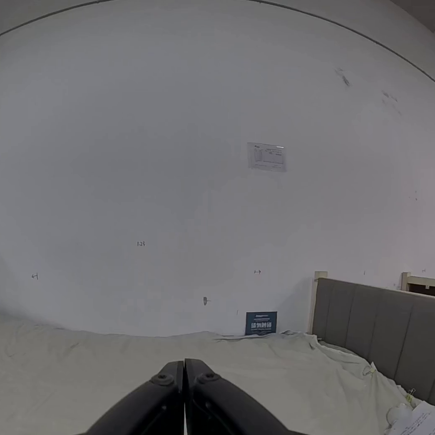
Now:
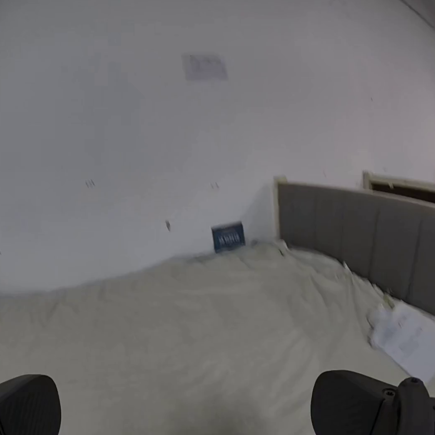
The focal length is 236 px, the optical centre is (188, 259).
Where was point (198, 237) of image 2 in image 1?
[231, 319]
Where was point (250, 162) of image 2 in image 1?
[294, 254]
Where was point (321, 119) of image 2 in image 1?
[367, 217]
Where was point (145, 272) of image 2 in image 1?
[172, 340]
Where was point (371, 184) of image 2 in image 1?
[408, 285]
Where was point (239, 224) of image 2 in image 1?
[274, 313]
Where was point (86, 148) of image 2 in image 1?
[145, 209]
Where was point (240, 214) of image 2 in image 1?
[276, 303]
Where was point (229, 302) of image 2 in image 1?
[250, 385]
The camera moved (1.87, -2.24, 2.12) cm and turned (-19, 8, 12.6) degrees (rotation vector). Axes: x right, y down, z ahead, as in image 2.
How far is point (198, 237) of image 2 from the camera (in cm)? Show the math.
Match in image 1: (231, 319)
Lens distortion: small
Without the rotation = (231, 319) rotated by (19, -8, -12.6) degrees = (200, 233)
Disparity in y = 233 − 237 = -4 px, too small to triangulate
Depth by eye ≈ 125.6 cm
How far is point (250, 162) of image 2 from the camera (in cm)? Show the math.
Match in image 1: (294, 254)
Lens distortion: too large to triangulate
Depth by eye ≈ 118.0 cm
